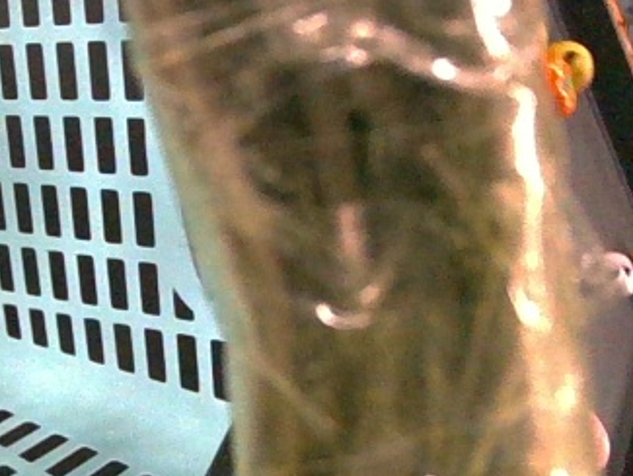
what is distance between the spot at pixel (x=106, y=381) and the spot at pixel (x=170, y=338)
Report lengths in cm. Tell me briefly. roughly 4.1cm
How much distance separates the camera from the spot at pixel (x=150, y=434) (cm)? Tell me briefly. Close to 30.5cm.
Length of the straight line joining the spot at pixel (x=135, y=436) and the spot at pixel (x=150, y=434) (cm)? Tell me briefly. 0.6cm or so.
